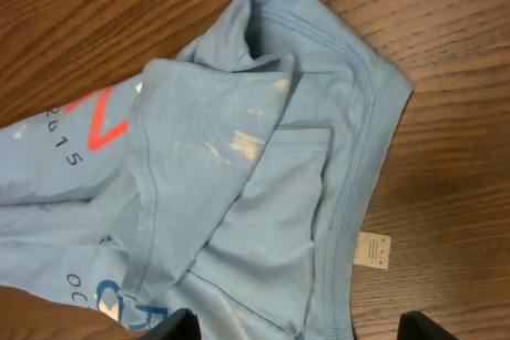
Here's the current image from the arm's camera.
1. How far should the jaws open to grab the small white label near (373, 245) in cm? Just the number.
2.3
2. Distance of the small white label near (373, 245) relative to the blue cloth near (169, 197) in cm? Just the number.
15.9
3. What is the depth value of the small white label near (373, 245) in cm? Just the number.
25.8
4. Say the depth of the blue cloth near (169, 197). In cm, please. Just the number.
28.0
